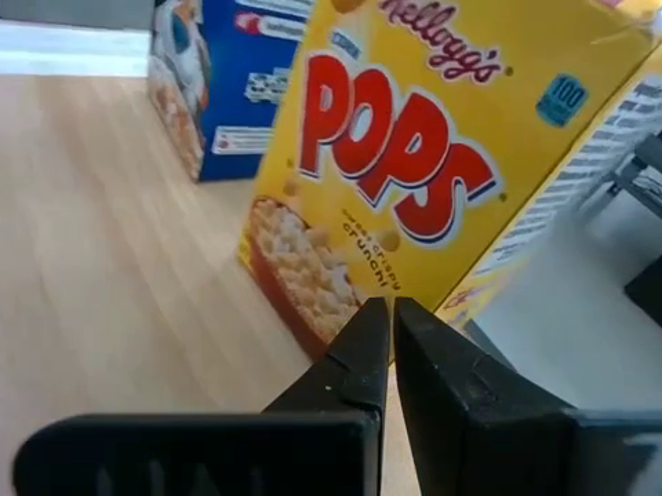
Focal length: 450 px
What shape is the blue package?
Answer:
The blue package is a rectangular box.
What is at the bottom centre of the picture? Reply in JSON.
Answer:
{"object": "black gripper"}
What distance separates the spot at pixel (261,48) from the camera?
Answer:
The depth is 152mm.
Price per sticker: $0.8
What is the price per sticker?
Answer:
The price per sticker is $0.8.
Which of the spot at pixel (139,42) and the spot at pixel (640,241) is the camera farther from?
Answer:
The more distant is the spot at pixel (640,241).
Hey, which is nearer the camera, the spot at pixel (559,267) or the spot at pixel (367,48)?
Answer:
The spot at pixel (367,48) is closer to the camera.
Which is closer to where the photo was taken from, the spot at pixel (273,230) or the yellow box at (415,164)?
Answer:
Closer: the yellow box at (415,164)
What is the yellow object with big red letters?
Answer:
a cereal box
